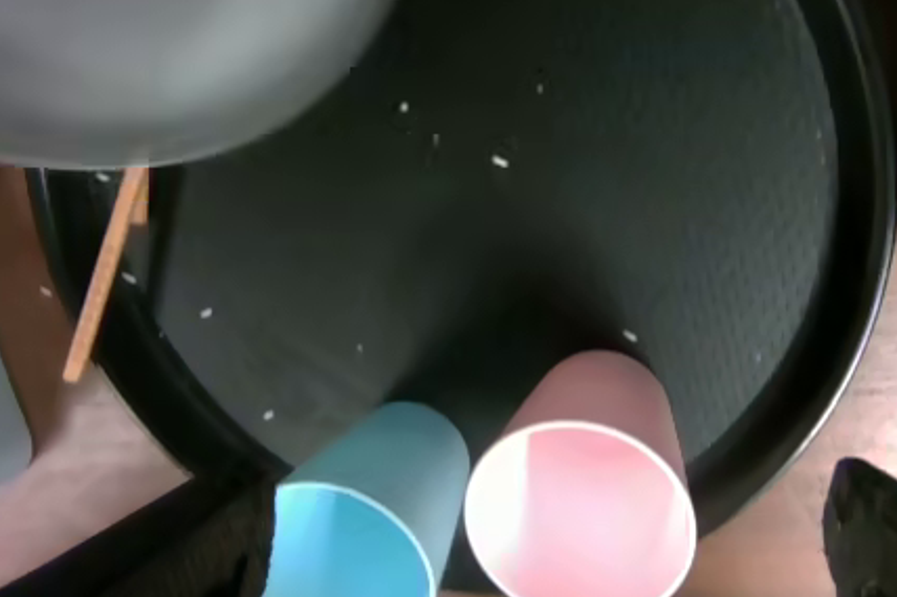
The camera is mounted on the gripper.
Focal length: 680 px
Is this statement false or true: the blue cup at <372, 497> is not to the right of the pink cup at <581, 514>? True
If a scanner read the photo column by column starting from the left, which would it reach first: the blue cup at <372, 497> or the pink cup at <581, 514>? The blue cup
